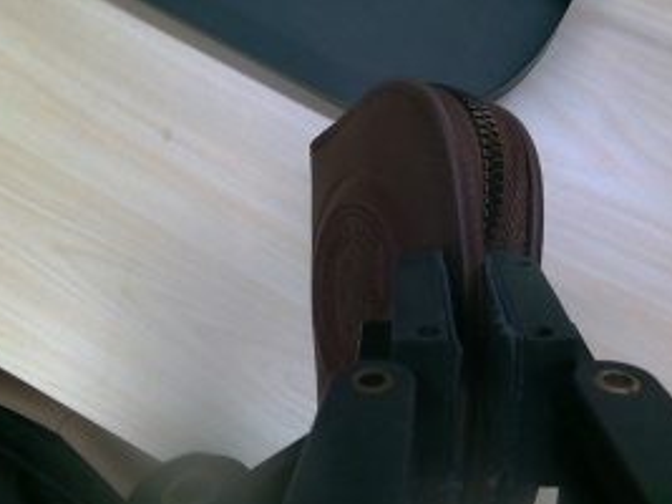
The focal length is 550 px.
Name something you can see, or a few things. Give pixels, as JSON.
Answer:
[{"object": "brown zipped leather pouch", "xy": [416, 197]}]

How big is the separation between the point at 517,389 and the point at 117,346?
264 millimetres

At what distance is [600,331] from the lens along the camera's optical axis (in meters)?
0.249

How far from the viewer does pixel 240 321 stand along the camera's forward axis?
28.5 centimetres

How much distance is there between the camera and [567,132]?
0.812ft

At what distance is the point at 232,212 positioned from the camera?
28.3 centimetres

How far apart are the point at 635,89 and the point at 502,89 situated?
6.3 centimetres

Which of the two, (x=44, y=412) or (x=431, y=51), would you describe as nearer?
(x=431, y=51)

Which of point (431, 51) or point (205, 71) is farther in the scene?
point (205, 71)

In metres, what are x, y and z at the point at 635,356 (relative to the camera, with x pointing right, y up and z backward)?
(0.144, -0.051, -0.246)

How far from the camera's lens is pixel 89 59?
0.294m

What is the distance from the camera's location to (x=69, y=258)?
0.990ft

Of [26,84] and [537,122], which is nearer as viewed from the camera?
[537,122]

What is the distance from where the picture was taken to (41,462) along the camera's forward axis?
0.349 metres

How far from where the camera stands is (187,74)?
0.931 feet

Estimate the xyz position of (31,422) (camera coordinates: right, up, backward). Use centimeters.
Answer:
(-18.3, -10.3, -35.8)

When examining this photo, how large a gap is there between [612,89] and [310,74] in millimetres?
144

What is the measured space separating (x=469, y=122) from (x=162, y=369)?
0.232 metres
